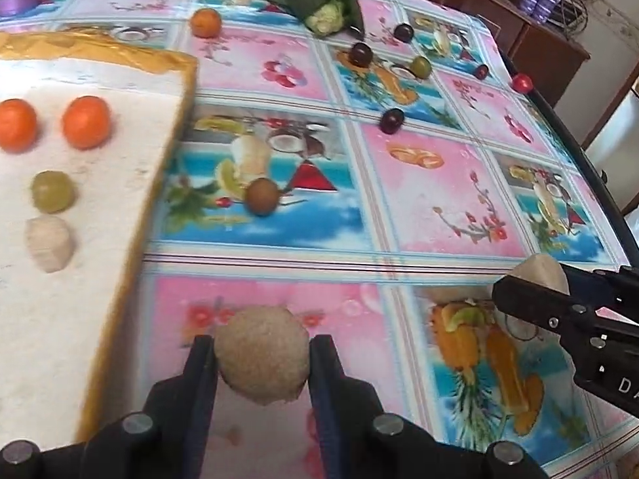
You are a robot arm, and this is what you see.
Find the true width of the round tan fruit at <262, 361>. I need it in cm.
approximately 2.7 cm

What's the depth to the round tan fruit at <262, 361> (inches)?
approximately 4.4 in

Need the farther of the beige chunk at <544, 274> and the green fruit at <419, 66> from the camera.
the green fruit

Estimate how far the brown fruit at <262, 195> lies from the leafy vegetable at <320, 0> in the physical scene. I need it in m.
approximately 0.295 m

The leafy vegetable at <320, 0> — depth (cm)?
approximately 38.3 cm

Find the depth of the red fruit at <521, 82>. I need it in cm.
approximately 45.1 cm

